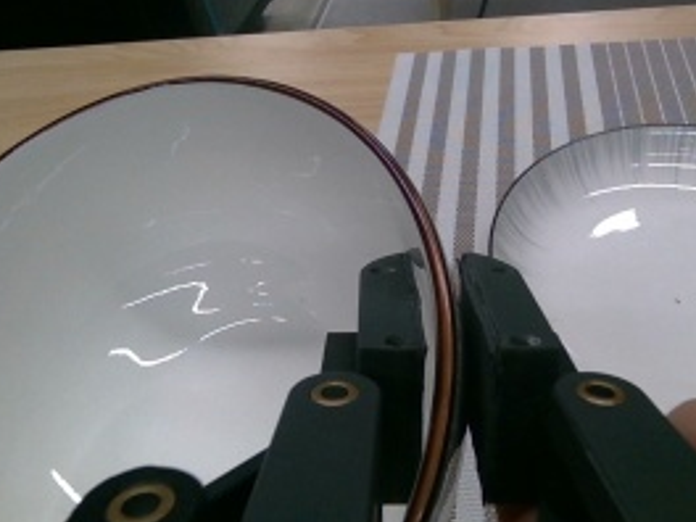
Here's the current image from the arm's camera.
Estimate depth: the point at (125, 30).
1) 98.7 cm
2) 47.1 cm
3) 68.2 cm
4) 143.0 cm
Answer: 4)
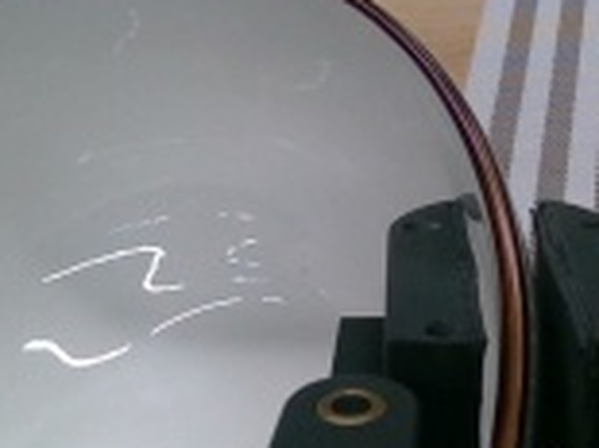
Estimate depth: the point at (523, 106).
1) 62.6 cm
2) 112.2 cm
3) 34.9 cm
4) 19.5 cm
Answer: 3)
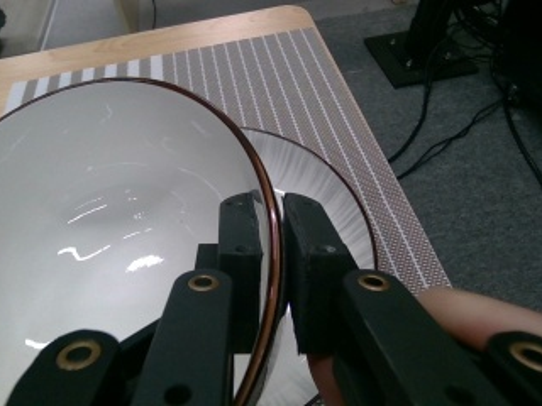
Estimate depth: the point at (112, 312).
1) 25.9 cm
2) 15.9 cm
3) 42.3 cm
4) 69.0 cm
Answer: 2)
